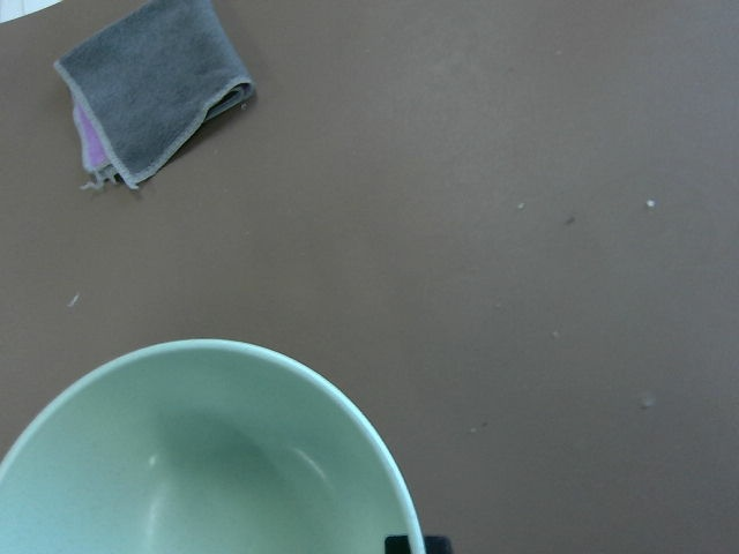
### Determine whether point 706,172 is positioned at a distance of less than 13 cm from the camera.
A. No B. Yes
A.

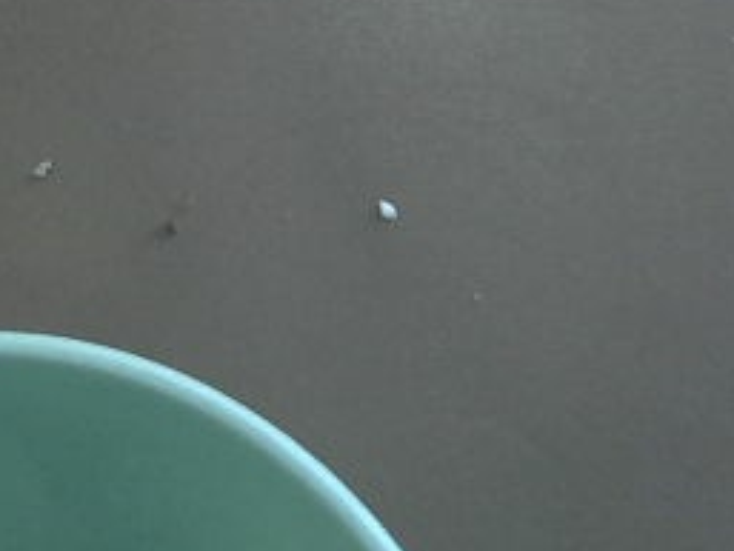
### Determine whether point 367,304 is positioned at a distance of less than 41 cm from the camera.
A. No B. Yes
B.

